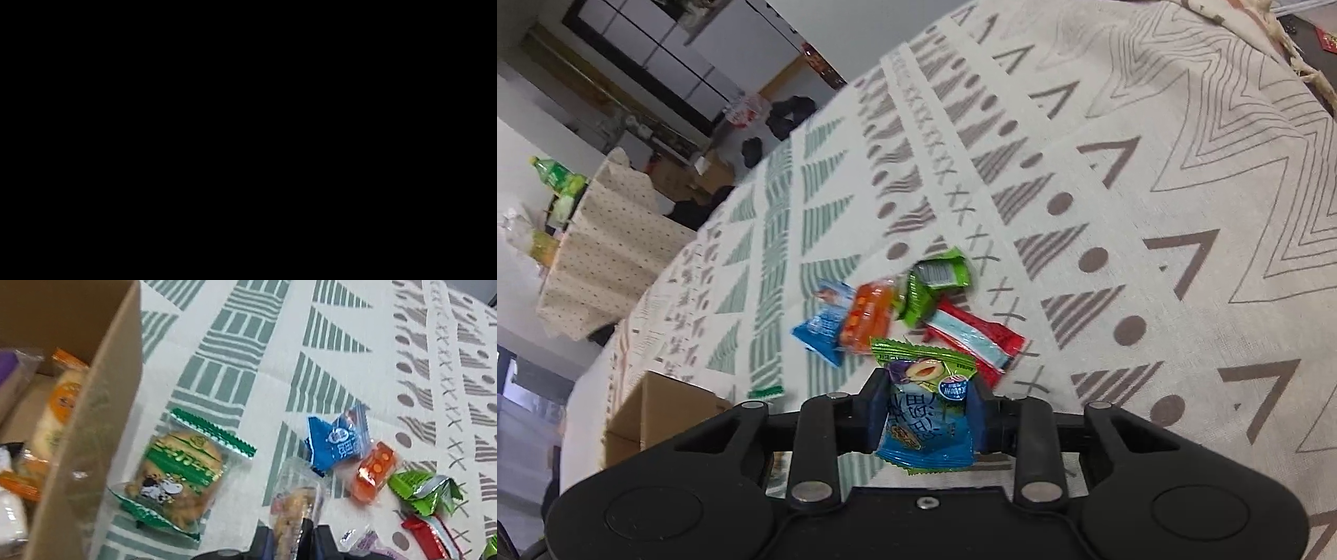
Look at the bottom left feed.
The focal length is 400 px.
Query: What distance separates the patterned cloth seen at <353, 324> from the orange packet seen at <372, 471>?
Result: Around 198 mm, point to point.
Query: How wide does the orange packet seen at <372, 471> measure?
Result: That'd be about 24 mm.
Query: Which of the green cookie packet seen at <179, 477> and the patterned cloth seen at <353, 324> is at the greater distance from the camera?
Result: My answer is the patterned cloth.
